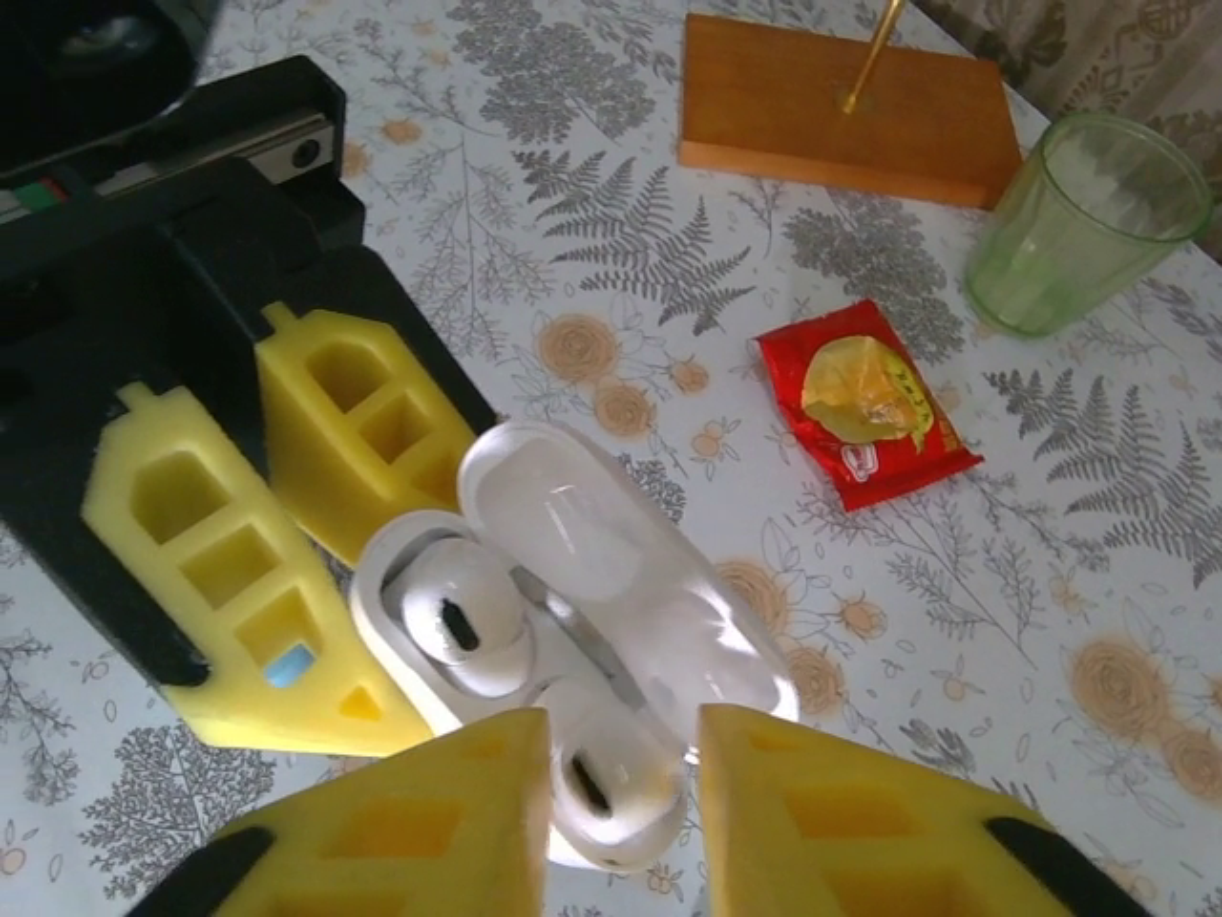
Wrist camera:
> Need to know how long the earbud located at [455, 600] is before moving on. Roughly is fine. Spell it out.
one inch
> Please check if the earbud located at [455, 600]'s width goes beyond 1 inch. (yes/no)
no
